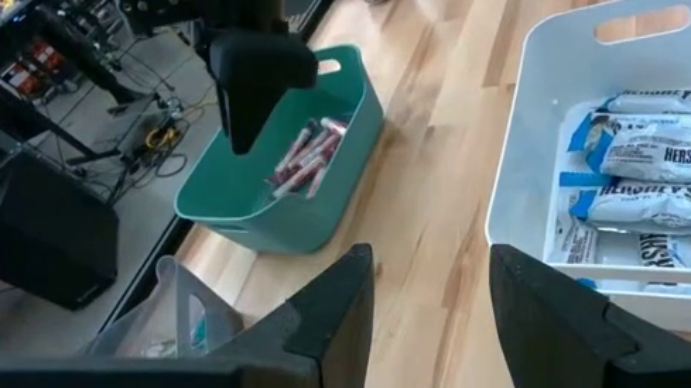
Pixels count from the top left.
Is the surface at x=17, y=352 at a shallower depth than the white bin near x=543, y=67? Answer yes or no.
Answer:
No
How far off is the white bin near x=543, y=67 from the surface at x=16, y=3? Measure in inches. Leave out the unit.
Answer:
136.5
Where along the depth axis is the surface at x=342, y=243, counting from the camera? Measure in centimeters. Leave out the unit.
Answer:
39.7
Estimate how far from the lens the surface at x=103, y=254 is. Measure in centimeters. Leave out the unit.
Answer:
240.7
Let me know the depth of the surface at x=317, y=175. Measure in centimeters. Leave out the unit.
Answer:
45.1
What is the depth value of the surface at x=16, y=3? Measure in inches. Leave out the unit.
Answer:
113.2
